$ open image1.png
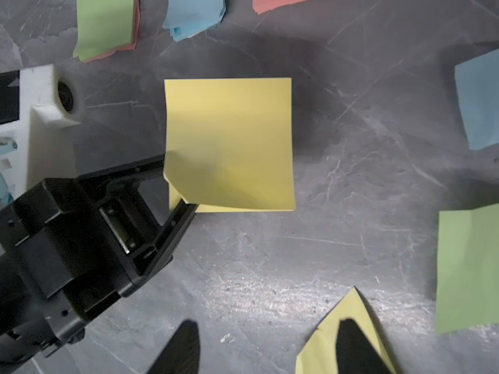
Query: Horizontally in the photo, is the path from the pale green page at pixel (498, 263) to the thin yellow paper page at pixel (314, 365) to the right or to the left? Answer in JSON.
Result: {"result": "left"}
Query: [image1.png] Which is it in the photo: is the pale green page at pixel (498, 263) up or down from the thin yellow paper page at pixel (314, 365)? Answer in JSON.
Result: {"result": "up"}
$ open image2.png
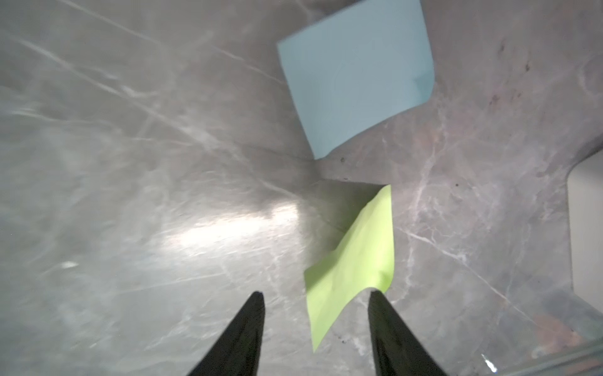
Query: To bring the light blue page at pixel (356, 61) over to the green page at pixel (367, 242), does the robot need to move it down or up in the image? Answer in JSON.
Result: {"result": "down"}
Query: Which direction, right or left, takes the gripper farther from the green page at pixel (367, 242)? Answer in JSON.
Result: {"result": "left"}
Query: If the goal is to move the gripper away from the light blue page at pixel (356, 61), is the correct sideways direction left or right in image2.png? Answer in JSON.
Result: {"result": "left"}
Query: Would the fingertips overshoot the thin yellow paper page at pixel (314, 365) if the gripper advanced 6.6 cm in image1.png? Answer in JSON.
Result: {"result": false}
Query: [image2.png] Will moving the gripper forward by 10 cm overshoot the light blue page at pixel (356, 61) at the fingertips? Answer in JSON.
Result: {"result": true}
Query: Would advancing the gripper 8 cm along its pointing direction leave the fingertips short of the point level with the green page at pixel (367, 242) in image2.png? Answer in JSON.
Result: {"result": false}
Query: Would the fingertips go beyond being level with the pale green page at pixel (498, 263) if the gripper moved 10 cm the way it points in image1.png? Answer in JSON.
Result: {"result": true}
